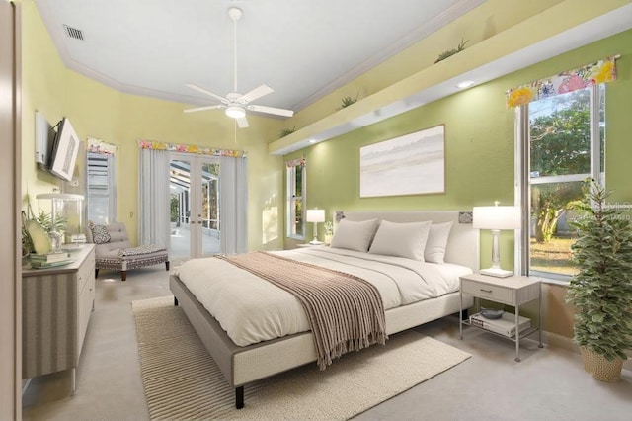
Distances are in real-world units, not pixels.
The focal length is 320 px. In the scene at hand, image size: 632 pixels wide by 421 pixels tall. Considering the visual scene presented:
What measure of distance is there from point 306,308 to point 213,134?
5.41 m

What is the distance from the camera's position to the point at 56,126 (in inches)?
149

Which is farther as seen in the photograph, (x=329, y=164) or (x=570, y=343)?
(x=329, y=164)

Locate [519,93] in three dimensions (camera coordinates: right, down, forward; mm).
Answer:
(1955, -1122, 3041)

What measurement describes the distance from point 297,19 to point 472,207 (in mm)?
2889

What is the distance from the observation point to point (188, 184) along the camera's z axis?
6.51m

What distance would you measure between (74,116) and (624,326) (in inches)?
268

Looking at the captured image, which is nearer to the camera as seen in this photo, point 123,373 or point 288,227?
point 123,373

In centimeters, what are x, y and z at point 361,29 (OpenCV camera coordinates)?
(55, -219, 383)

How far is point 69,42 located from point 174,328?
4029 mm

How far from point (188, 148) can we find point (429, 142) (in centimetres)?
459

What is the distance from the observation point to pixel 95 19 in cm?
367

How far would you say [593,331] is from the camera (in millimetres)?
2178

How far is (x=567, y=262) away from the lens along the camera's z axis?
2.81 metres

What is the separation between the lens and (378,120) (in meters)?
4.66

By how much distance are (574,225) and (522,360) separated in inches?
43.4

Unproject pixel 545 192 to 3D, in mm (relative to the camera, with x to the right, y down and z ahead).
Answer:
(2131, -170, 2943)

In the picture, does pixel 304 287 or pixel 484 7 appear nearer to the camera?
pixel 304 287

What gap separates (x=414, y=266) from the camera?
307 centimetres

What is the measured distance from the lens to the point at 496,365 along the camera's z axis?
2.41m

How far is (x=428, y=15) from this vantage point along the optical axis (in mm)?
3572

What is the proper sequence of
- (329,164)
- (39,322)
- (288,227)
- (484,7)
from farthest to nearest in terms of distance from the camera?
1. (288,227)
2. (329,164)
3. (484,7)
4. (39,322)

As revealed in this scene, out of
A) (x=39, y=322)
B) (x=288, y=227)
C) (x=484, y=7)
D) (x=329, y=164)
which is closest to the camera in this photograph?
(x=39, y=322)
